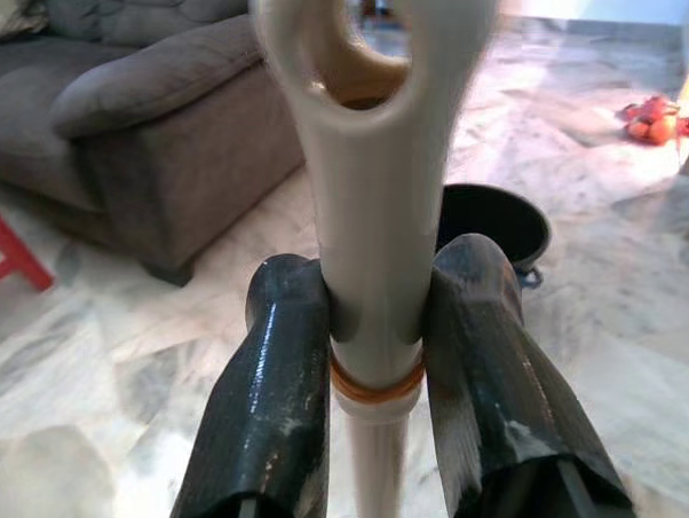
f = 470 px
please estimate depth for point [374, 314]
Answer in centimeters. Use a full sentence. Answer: In camera coordinates, point [374, 314] has a depth of 8.7cm.
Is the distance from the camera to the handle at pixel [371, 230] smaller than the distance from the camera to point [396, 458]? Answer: yes
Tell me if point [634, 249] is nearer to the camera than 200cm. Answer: yes
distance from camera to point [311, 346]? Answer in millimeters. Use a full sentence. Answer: Seen from the camera, point [311, 346] lies at a depth of 70mm.
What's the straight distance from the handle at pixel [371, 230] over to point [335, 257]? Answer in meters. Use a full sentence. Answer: Measured point to point, the handle at pixel [371, 230] and point [335, 257] are 0.011m apart.
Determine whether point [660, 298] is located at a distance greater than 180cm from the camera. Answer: no
